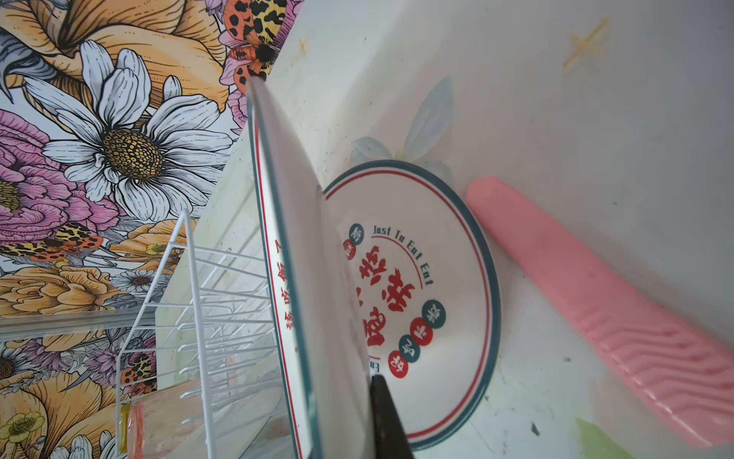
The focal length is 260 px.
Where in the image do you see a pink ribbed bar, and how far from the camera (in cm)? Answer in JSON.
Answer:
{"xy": [595, 298], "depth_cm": 11.9}

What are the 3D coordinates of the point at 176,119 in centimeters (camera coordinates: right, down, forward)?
(-29.9, -18.9, 41.9)

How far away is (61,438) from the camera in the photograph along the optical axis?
63.5 centimetres

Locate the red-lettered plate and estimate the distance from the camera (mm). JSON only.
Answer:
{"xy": [437, 277], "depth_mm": 179}

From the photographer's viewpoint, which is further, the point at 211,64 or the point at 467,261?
the point at 211,64

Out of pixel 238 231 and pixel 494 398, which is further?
pixel 238 231

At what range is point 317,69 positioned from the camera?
1.001 feet

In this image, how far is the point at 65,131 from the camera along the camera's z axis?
1.243 feet

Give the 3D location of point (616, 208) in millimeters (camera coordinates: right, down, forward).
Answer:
(125, -16, 125)

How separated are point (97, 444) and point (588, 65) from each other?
3.684ft

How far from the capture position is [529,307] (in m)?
0.146

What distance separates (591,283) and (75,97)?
0.584 metres

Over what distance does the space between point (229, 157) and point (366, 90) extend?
1.108 feet

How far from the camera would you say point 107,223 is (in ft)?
1.748

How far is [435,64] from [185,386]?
0.474m

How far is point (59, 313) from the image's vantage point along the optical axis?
2.343 ft

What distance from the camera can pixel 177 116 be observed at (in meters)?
0.417

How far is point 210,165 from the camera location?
512 mm

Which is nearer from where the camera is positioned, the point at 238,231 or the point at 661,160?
the point at 661,160
